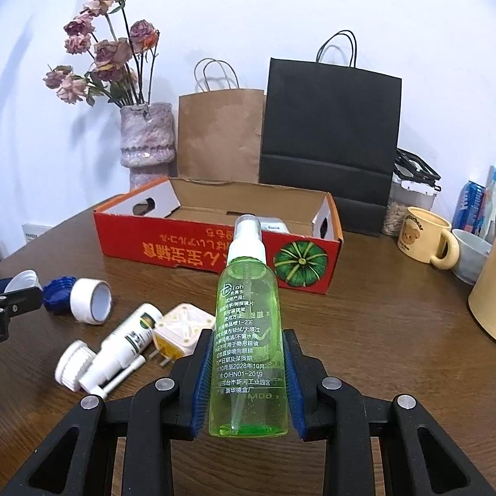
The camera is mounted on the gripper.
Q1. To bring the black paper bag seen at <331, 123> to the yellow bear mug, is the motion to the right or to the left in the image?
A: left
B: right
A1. B

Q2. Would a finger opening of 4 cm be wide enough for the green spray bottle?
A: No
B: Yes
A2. B

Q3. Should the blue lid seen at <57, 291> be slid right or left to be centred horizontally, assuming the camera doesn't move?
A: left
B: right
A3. B

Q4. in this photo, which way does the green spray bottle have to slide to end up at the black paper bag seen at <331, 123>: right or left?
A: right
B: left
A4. A

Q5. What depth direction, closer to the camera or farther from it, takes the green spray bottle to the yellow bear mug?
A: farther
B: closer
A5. A

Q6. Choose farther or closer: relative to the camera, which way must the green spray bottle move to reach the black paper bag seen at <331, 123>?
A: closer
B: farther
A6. B

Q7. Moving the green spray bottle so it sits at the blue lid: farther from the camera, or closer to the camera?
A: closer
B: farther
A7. B

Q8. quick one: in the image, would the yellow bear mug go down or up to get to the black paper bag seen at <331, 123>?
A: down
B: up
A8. B

